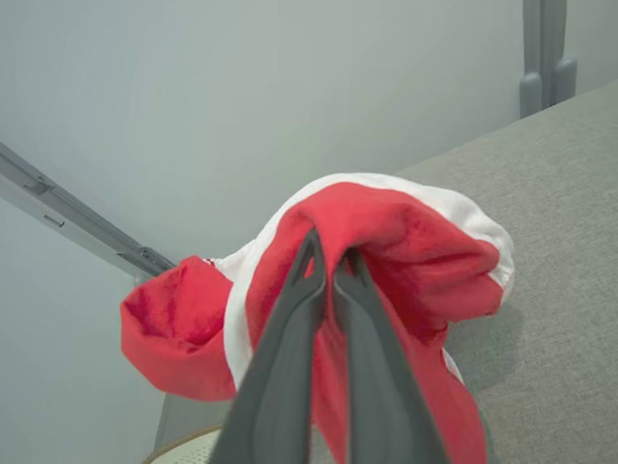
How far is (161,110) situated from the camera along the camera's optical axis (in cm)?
57.5

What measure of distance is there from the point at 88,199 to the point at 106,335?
307mm

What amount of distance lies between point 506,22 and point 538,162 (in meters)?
0.364

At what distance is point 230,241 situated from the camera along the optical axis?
2.765 ft

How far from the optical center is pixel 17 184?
1.958 feet

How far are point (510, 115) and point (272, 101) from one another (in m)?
0.480

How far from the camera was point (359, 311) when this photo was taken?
0.247ft

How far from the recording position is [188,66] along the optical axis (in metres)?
0.521

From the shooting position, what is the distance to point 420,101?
588 mm

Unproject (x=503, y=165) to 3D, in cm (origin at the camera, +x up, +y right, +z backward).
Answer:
(6.8, 19.9, -31.1)

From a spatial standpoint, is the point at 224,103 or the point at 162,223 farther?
the point at 162,223

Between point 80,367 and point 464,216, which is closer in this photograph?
point 464,216

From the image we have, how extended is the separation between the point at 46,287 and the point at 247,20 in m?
0.579

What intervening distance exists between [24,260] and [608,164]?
821 mm

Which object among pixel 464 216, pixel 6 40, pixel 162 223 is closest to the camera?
pixel 464 216

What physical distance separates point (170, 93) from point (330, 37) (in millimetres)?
295

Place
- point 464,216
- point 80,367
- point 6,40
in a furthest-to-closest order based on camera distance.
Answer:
point 80,367 → point 6,40 → point 464,216

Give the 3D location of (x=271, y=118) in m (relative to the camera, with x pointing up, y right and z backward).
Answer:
(0.219, -0.071, -0.597)

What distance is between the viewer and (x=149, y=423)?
646 millimetres

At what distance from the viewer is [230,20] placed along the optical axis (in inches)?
18.74

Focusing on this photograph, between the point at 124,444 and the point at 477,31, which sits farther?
the point at 124,444

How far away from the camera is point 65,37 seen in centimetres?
47.8

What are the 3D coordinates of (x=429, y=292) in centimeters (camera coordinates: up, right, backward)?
(-2.5, 4.9, -12.6)
